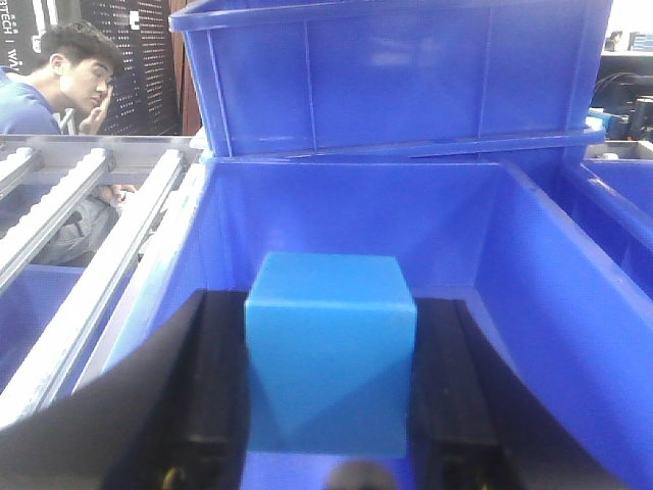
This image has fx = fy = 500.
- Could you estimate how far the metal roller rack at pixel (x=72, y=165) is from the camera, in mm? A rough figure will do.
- The metal roller rack at pixel (x=72, y=165) sits about 1068mm away.
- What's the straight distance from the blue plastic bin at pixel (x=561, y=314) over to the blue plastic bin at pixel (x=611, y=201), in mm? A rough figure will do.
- 140mm
